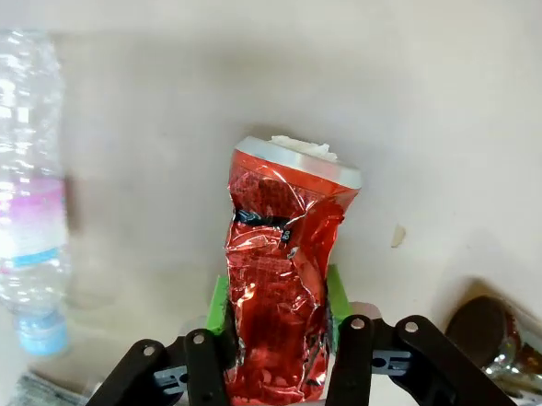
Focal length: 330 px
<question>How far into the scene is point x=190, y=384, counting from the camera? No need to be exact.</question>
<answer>The depth is 81 millimetres.</answer>
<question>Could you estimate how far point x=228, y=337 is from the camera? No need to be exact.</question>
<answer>I'd estimate 113 millimetres.</answer>
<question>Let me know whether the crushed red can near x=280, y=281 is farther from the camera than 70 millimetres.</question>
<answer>yes</answer>
